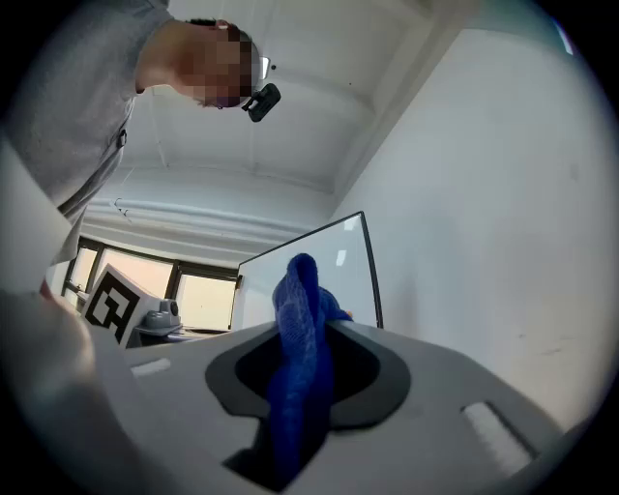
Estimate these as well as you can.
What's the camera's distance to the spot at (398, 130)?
It's about 90.6 centimetres away.

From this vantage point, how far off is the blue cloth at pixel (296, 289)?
The camera is 9.5 centimetres from the blue cloth at pixel (296, 289).

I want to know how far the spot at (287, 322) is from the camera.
Its depth is about 8.3 centimetres.

